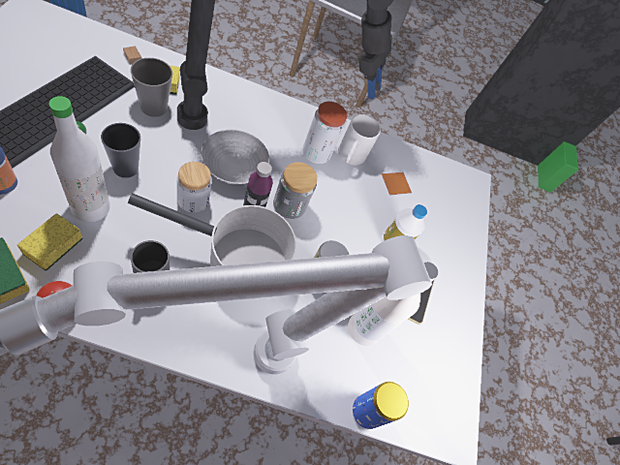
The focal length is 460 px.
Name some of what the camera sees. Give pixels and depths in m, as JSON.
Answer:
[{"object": "sponge", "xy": [50, 241], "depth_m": 0.866}, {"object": "jar", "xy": [294, 190], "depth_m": 0.974}, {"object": "bottle", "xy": [77, 165], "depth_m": 0.790}]

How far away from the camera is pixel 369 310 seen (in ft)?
2.83

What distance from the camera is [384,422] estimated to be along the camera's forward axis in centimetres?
80.3

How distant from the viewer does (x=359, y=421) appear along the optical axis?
33.99 inches

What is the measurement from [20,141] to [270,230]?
1.860 feet

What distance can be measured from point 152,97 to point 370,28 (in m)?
0.51

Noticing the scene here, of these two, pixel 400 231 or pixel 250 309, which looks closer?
pixel 250 309

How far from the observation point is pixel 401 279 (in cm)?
59.5

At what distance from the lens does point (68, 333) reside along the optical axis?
0.83m

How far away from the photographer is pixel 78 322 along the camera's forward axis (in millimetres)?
605

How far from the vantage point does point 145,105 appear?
1081 mm

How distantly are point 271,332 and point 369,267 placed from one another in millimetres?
257

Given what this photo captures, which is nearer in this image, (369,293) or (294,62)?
(369,293)

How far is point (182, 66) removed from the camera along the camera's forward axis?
102.1cm

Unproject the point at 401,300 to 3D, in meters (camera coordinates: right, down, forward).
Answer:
(0.158, 0.118, 0.786)

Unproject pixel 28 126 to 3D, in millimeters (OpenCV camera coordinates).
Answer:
(-618, -233, 1001)

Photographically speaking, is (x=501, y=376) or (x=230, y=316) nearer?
(x=230, y=316)

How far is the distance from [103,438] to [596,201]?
2.58 metres
